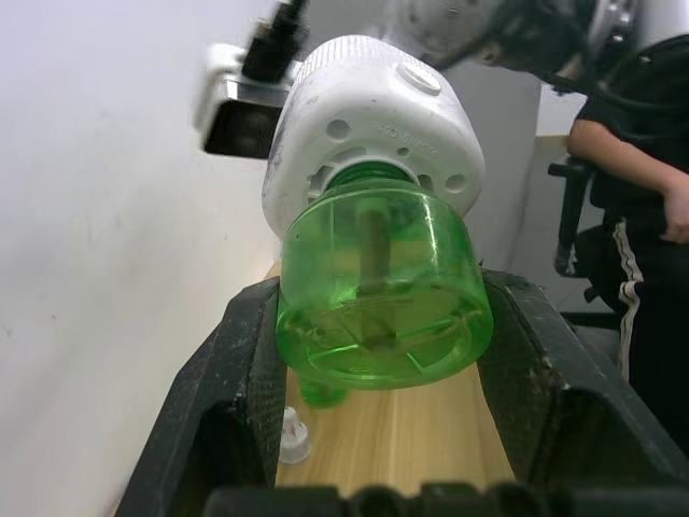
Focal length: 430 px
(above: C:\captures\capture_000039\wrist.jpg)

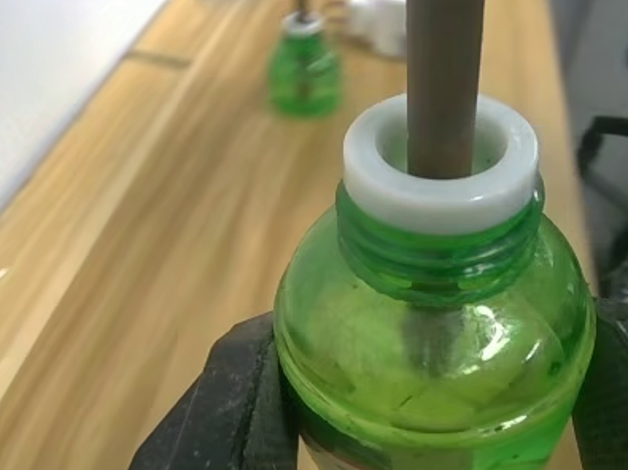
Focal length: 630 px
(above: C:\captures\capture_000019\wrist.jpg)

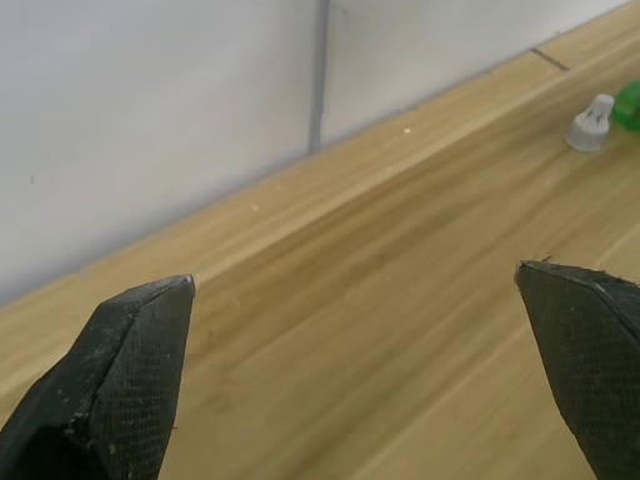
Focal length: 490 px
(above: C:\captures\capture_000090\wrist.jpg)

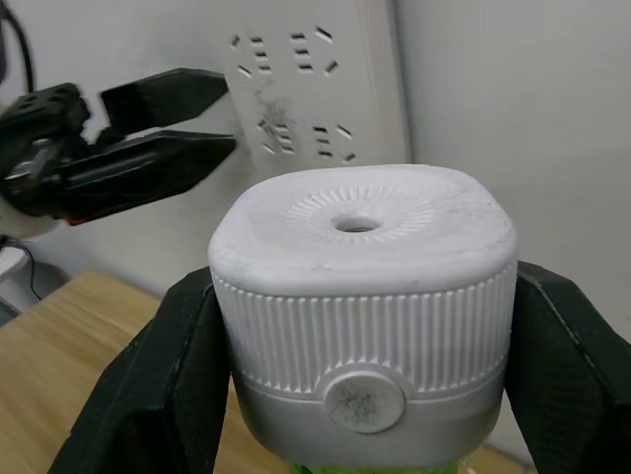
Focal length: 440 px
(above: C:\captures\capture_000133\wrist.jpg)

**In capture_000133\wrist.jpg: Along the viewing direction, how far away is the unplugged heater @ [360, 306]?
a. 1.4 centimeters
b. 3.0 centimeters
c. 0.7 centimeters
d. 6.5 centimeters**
d

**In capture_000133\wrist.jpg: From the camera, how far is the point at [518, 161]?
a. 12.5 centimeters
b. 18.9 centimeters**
b

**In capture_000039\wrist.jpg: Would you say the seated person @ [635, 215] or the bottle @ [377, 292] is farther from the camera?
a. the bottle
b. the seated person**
b

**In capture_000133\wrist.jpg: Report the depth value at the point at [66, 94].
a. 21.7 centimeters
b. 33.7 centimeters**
a

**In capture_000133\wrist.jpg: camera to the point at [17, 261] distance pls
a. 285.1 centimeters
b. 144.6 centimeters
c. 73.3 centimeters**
c

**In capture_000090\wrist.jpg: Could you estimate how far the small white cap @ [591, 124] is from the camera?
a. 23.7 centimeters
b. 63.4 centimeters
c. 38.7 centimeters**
c

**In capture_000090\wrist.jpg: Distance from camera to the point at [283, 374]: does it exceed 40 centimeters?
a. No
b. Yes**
a

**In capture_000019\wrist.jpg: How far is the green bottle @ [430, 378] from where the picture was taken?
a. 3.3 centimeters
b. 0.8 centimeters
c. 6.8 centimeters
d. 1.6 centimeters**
c

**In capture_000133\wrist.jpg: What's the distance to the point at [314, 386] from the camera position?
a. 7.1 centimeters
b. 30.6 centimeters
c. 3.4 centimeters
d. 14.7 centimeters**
a

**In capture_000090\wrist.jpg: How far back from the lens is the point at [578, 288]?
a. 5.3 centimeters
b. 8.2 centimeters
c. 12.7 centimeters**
b

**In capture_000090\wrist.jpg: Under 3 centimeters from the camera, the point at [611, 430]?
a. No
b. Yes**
a

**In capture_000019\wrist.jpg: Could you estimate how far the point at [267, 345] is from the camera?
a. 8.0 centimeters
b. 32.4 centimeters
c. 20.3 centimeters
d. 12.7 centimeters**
a

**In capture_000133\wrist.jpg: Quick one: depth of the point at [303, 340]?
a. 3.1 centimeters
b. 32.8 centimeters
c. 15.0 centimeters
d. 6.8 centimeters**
d

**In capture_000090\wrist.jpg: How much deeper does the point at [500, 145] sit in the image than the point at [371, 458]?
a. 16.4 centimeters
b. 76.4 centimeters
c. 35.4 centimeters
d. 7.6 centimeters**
a

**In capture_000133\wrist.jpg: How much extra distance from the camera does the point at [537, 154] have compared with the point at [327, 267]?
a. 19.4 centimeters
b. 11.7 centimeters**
b

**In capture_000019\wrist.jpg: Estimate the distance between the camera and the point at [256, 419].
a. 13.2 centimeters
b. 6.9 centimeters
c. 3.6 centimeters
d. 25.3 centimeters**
b

